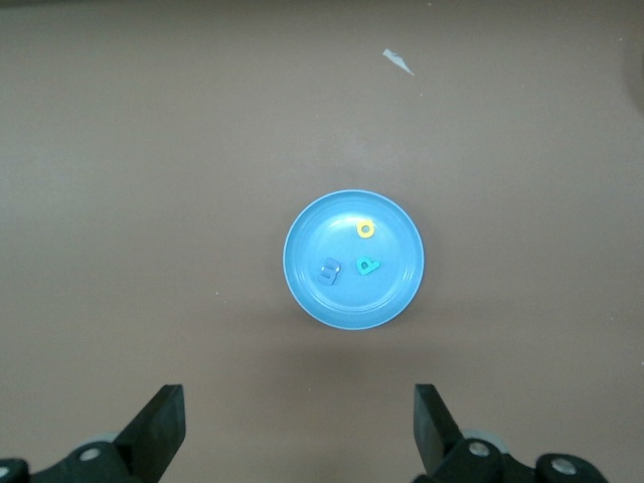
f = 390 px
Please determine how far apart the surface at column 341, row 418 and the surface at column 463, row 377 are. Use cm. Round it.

19cm

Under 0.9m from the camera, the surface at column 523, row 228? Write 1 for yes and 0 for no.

1

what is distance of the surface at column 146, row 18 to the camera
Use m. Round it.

0.58m

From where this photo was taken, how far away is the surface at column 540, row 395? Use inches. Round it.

22in

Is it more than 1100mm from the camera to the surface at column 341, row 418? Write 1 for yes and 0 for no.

0

